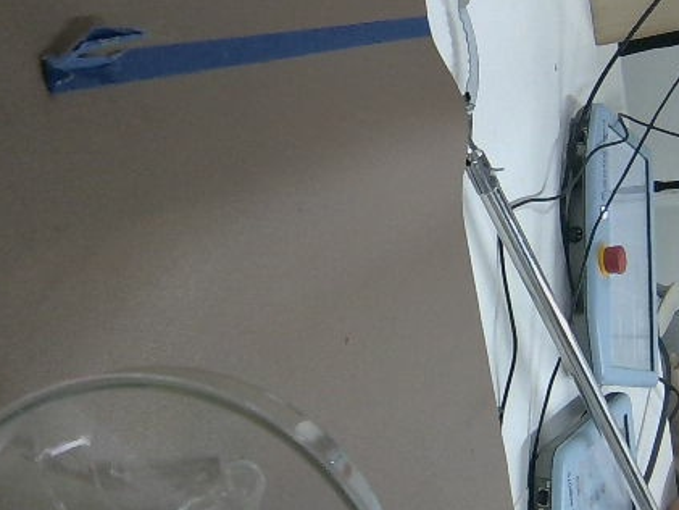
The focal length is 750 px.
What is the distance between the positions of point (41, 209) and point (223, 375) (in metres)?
0.085

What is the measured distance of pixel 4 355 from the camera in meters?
0.188

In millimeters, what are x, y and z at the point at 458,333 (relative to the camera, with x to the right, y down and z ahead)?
(59, 39, 381)

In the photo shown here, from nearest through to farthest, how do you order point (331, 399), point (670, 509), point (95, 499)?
point (95, 499)
point (331, 399)
point (670, 509)

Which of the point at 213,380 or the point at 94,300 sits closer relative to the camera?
the point at 94,300

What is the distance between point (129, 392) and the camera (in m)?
0.214

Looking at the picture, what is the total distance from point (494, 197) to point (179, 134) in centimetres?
39.6

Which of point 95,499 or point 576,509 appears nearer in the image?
point 95,499

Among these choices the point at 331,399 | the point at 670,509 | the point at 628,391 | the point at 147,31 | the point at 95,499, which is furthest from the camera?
the point at 670,509

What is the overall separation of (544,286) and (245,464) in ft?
1.495

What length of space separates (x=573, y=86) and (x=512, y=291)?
0.285m

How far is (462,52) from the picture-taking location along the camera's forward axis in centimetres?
61.5

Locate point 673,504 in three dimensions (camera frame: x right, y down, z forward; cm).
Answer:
(46.2, 34.6, 107.8)

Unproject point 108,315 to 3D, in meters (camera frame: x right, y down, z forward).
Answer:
(-0.067, 0.018, 0.214)

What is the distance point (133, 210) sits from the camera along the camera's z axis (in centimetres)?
22.3

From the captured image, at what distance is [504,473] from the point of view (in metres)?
0.412

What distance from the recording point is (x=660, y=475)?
1030 millimetres

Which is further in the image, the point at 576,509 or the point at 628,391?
the point at 628,391

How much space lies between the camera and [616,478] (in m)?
0.795

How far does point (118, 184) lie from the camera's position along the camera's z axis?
21.9 centimetres

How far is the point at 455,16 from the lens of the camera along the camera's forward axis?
2.009ft

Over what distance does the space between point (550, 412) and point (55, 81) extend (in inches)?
24.79

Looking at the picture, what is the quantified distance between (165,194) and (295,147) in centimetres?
6.9
